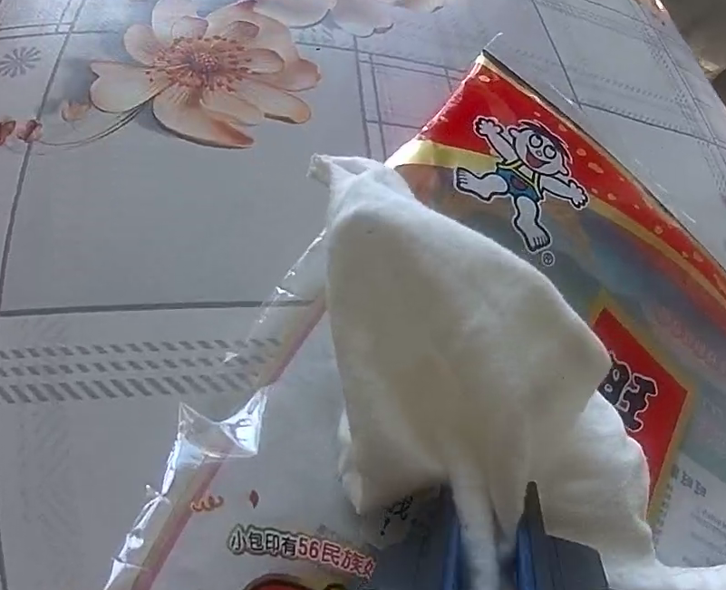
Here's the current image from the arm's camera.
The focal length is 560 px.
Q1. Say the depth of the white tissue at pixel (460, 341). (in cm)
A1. 10.2 centimetres.

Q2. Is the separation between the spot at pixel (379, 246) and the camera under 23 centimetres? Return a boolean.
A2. True

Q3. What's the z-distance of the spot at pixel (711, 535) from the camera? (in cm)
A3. 14.2 centimetres.

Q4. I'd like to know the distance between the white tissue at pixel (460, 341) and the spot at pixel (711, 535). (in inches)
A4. 4.8 inches.

